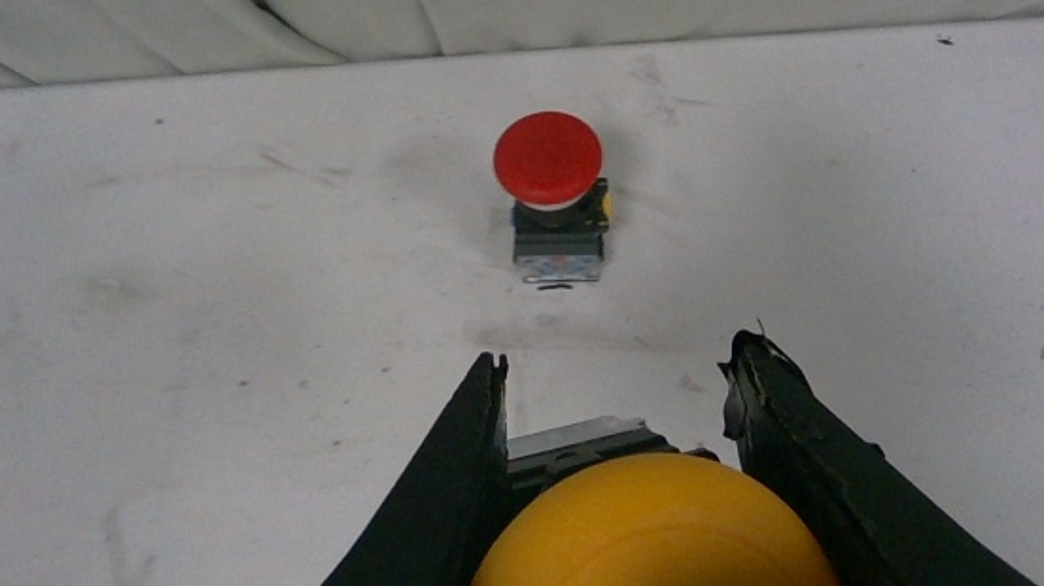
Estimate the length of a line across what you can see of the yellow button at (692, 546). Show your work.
True size ≈ 3.1 cm
Edges: (492, 546), (817, 546)
Apparent size = 817 - 492 = 325 px
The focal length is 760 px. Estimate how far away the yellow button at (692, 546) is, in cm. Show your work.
Depth = focal length × true size / apparent size = 760 × 3.1 / 325 = 7.2 cm
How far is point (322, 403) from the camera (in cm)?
30.0
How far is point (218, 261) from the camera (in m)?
0.341
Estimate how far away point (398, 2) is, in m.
0.341
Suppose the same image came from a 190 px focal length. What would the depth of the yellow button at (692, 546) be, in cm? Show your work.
Depth = focal length × true size / apparent size = 190 × 3.1 / 325 = 1.8 cm
